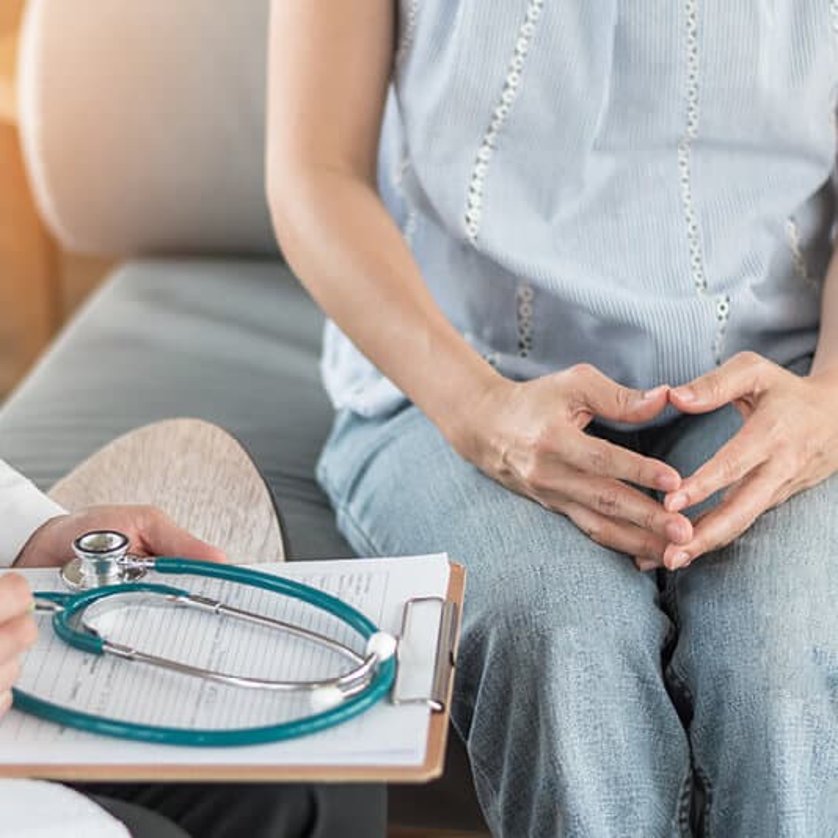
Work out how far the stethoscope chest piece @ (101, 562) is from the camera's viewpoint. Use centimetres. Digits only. 133.9
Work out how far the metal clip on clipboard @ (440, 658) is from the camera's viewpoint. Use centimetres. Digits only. 127.3
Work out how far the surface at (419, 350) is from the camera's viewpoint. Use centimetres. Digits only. 160.9
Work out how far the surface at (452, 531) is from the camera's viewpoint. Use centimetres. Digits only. 156.9
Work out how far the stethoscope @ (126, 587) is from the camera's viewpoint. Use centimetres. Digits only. 133.1
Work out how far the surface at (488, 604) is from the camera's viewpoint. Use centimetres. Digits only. 149.9
